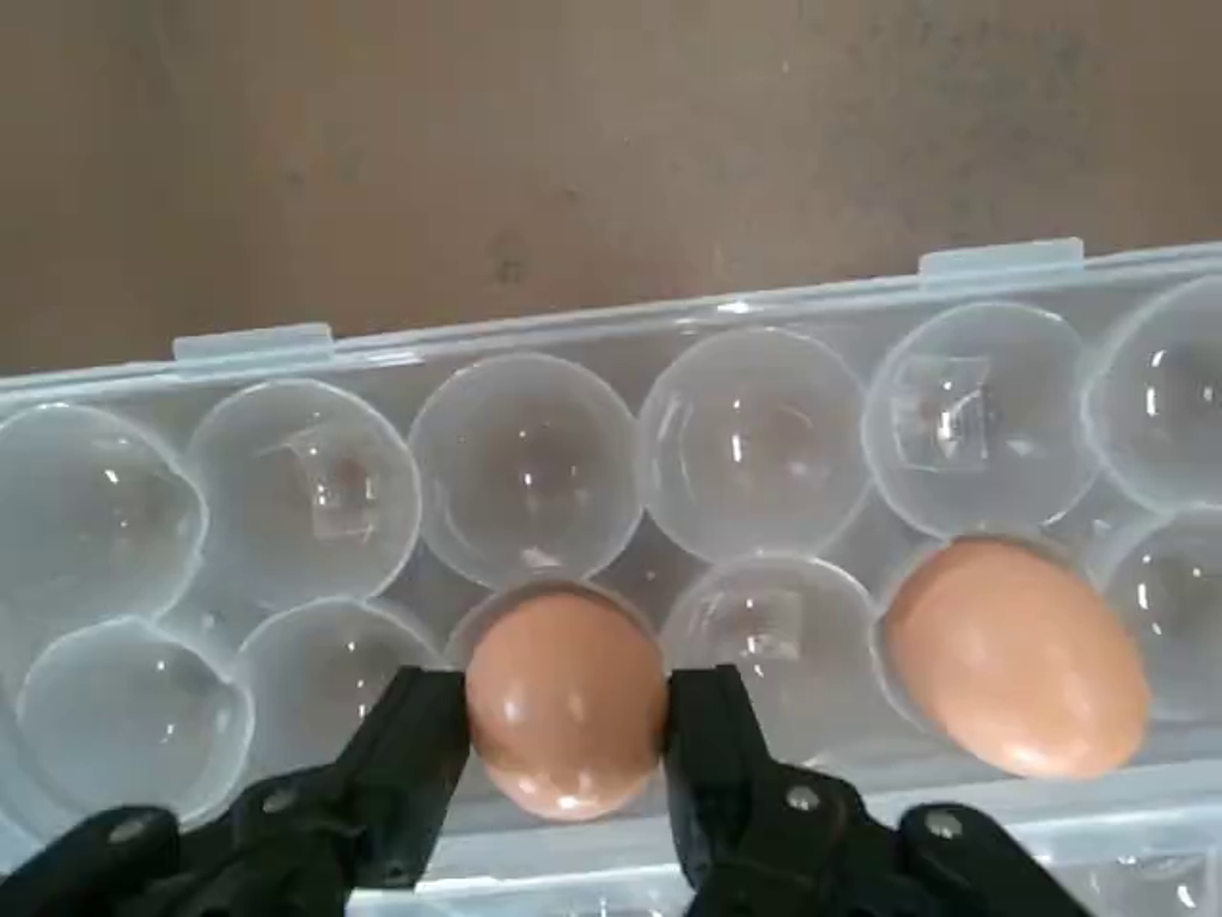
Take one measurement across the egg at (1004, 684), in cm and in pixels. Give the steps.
Physical span ~ 4.1 cm
Edges: (957, 740), (1088, 586)
Span in the image = sqrt((1088 - 957)**2 + (740 - 586)**2) = 202 px
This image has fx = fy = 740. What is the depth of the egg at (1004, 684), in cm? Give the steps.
Distance from the camera = focal length * physical span / span in the image = 740 * 4.1 / 202 = 15.0 cm
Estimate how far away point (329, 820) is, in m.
0.092
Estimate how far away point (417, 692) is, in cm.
12.2
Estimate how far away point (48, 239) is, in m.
0.171
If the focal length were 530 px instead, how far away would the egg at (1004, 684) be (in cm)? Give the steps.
Distance from the camera = focal length * physical span / span in the image = 530 * 4.1 / 202 = 10.8 cm
